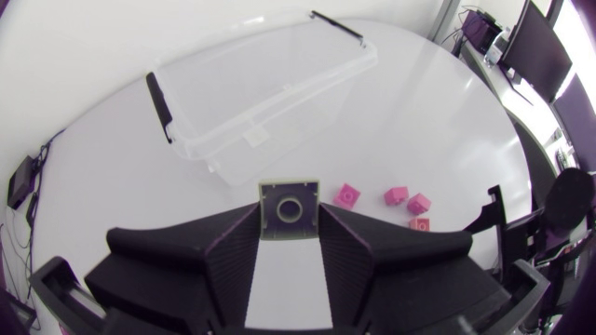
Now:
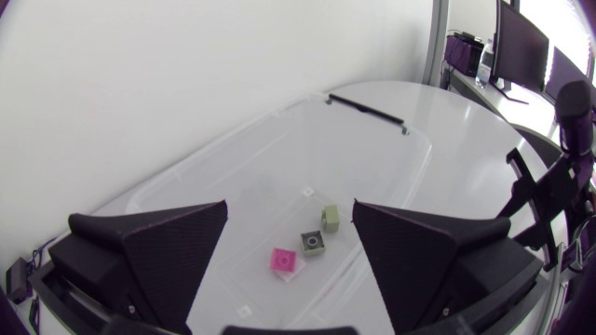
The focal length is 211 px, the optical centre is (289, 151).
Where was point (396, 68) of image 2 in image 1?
[408, 19]
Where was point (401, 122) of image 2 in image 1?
[361, 36]
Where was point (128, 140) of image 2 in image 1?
[146, 37]
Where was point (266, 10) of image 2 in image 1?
out of view
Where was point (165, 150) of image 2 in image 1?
[177, 46]
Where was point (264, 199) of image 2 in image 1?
[248, 82]
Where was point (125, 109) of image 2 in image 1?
[148, 11]
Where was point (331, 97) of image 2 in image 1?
[313, 12]
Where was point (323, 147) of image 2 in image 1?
[303, 51]
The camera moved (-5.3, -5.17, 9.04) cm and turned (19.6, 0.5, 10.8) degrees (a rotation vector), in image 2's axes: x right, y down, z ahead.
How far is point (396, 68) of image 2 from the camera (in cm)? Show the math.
Same point in image 1: (408, 19)
Lens distortion: too large to triangulate
Depth by eye ≈ 95.6 cm
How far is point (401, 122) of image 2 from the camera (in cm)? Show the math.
Same point in image 1: (361, 36)
Lens distortion: too large to triangulate
Depth by eye ≈ 21.9 cm
